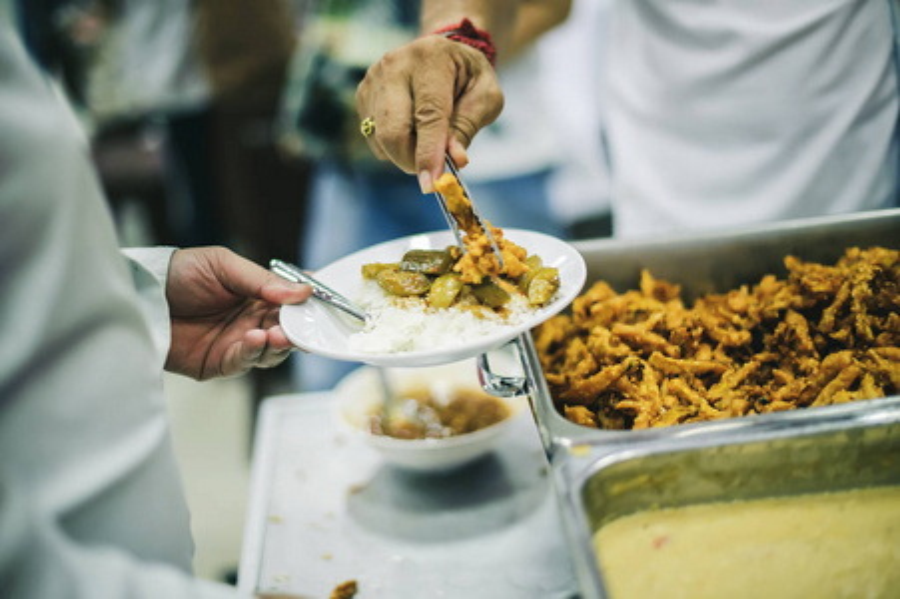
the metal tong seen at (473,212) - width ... 2.5 cm.
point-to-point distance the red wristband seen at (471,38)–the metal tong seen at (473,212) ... 18.9 cm.
